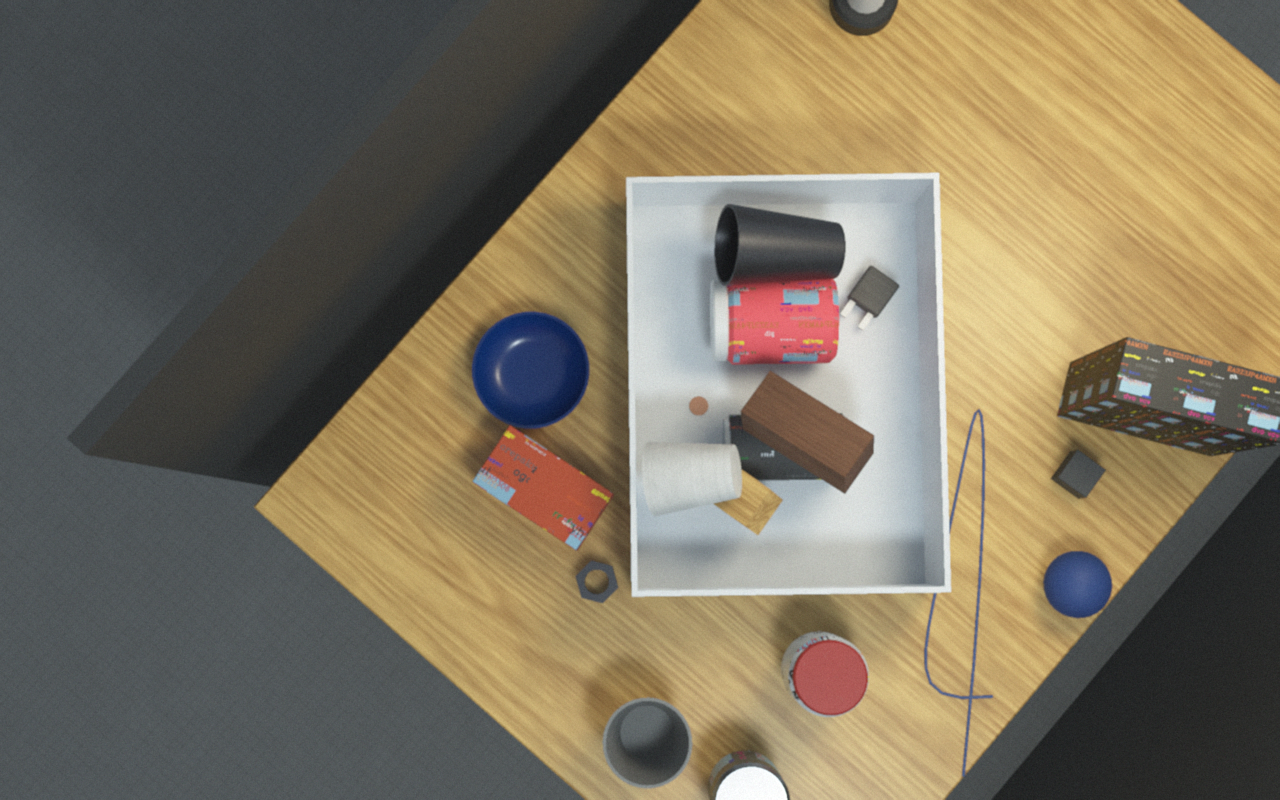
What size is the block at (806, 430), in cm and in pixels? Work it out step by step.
Actual size ≈ 12.5 cm
Endpoints: (752, 396), (863, 467)
Size in the image = √((863 − 752)² + (467 − 396)²) = 132 px
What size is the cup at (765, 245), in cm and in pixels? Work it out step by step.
Actual size ≈ 13.0 cm
Endpoints: (714, 245), (845, 245)
Size in the image = 845 − 714 = 131 px
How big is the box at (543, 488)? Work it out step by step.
Actual size ≈ 12.1 cm
Endpoints: (491, 454), (595, 522)
Size in the image = √((595 − 491)² + (522 − 454)²) = 124 px
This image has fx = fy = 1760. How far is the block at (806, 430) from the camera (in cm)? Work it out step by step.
Depth = focal length × actual size ÷ size in the image = 1760 × 12.5 ÷ 132 = 166.7 cm
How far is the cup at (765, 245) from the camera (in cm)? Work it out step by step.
Depth = focal length × actual size ÷ size in the image = 1760 × 13.0 ÷ 131 = 174.7 cm
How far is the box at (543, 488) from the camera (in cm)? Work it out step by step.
Depth = focal length × actual size ÷ size in the image = 1760 × 12.1 ÷ 124 = 171.7 cm
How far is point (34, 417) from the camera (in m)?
2.662
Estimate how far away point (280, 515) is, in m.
1.780
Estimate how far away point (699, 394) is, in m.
1.787
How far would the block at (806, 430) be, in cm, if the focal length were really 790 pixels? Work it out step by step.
Depth = focal length × actual size ÷ size in the image = 790 × 12.5 ÷ 132 = 74.8 cm
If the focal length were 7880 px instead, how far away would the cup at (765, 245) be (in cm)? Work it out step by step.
Depth = focal length × actual size ÷ size in the image = 7880 × 13.0 ÷ 131 = 782.0 cm
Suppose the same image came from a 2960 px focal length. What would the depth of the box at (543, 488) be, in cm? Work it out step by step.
Depth = focal length × actual size ÷ size in the image = 2960 × 12.1 ÷ 124 = 288.8 cm
